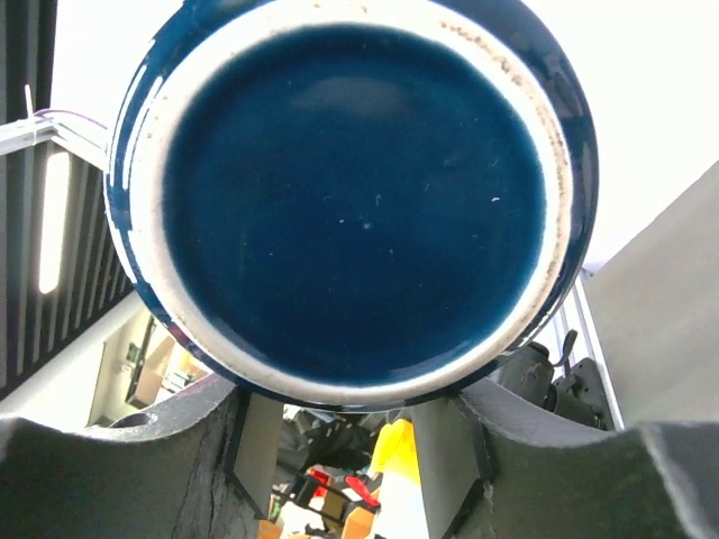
Depth reading at the point at (x=640, y=78), in m? Return JSON.
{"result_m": 0.539}

Tell me: the point at (x=118, y=302) or the point at (x=693, y=300), which is nearer the camera? Return JSON.
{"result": "point at (x=693, y=300)"}

The point at (x=102, y=252) and the point at (x=649, y=378): which one is nearer to the camera? Return JSON.
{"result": "point at (x=649, y=378)"}

Find how much deeper the point at (x=622, y=395) is than the point at (x=390, y=274) in this image. Use m. Return JSON.
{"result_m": 0.381}

